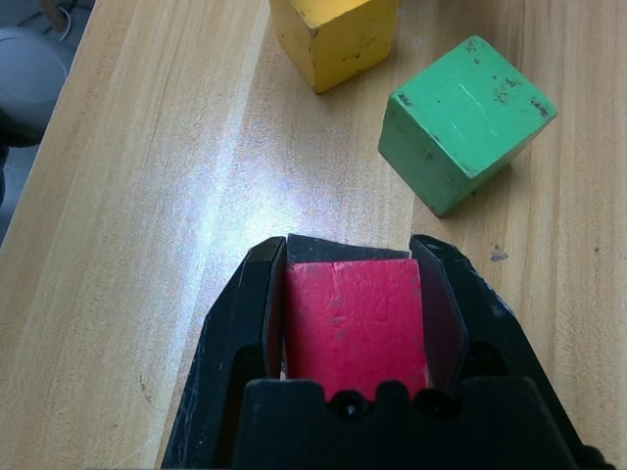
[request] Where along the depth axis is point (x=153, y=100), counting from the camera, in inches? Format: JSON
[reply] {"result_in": 7.0}
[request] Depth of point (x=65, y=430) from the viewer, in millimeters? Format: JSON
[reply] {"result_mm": 141}
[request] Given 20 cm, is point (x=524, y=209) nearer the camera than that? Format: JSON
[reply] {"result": true}
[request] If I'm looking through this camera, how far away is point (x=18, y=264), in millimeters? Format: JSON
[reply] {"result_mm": 159}
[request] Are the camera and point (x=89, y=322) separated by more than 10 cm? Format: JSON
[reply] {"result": true}
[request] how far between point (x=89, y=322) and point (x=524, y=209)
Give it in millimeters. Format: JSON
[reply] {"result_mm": 182}
